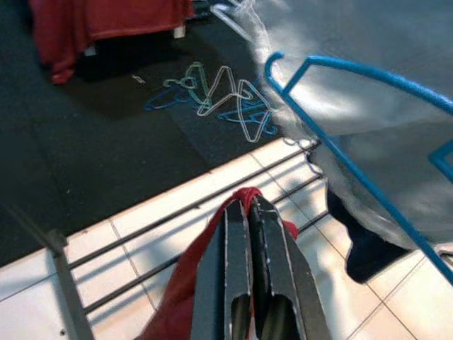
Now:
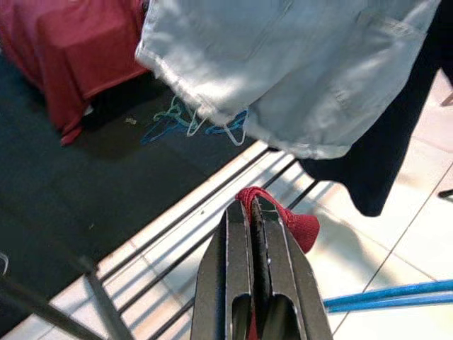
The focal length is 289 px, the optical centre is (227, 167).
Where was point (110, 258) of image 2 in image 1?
[83, 235]
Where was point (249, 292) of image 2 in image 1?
on the gripper
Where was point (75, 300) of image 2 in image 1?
[31, 275]
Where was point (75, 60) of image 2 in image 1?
out of view
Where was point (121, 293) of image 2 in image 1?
[89, 278]
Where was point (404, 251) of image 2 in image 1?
[395, 306]
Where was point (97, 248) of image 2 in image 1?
[70, 219]
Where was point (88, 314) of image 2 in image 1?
[42, 294]
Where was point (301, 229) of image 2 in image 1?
on the gripper
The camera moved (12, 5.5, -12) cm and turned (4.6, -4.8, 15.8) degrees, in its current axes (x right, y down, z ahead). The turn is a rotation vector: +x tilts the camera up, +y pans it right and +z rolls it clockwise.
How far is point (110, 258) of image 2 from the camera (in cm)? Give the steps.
In image 1: (83, 235)
Lens distortion: small
Without the rotation = (83, 235) rotated by (-4.6, 4.8, -15.8) degrees = (135, 290)
Shift in y = 290 - 258 = 32 px
Pixels from centre = 290 - 167 = 123 px
Depth = (focal length * move down - pixels from centre * move ahead) / shift = (289 * 5.5 - 123 * (-12)) / 32 = (1589.5 - (-1476)) / 32 = 3065.5 / 32 = 95.8 cm
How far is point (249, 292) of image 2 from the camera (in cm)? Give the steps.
In image 1: it moves with the camera, so can't triangulate
Depth: about 6.7 cm
